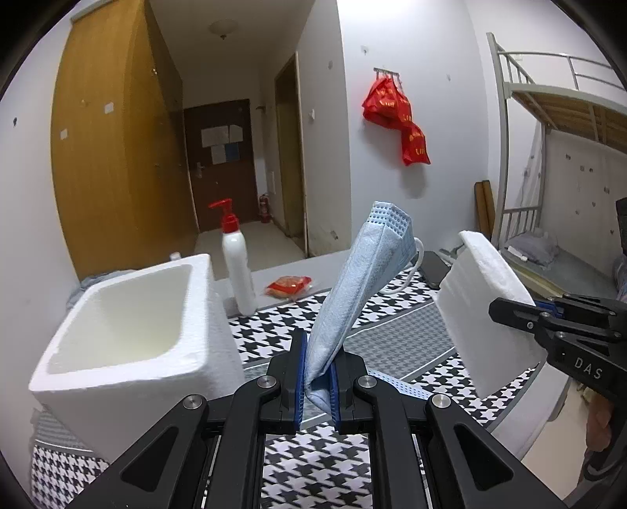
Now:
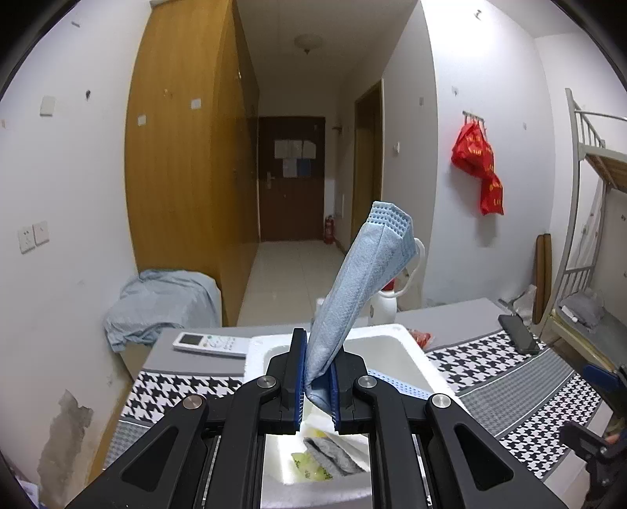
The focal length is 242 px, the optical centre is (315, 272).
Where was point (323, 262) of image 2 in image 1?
[265, 242]
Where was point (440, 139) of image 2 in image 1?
[349, 97]
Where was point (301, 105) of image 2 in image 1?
[224, 91]
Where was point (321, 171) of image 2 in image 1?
[249, 152]
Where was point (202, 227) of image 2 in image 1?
[126, 224]
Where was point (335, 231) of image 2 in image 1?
[270, 209]
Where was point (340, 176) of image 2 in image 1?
[268, 154]
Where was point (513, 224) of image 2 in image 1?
[444, 172]
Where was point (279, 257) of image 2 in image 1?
[218, 244]
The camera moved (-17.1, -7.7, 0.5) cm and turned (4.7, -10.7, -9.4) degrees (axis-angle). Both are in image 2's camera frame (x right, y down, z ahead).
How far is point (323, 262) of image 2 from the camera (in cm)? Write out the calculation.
In image 1: (265, 242)
Lens distortion: small
Corrected for the turn = (265, 242) rotated by (-4.7, 10.7, 9.4) degrees = (315, 258)
Disparity in x = 315 - 323 = -8 px, too small to triangulate
Depth ≈ 306.3 cm
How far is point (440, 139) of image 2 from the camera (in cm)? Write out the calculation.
In image 1: (349, 97)
Lens distortion: too large to triangulate
Depth ≈ 111.5 cm
